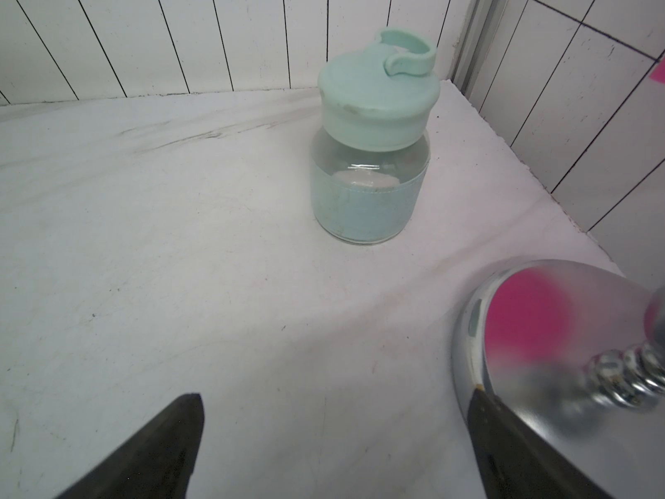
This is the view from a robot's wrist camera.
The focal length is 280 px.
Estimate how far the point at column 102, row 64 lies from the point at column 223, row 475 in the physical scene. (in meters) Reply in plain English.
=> The distance of the point at column 223, row 475 from the point at column 102, row 64 is about 0.429 meters.
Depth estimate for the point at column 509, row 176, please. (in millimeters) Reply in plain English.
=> Looking through the camera, the point at column 509, row 176 is about 277 millimeters away.
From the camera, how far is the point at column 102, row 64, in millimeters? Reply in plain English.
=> Measured from the camera, the point at column 102, row 64 is 336 millimeters away.
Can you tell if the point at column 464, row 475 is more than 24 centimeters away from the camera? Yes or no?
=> no
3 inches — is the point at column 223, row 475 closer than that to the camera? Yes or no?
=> no
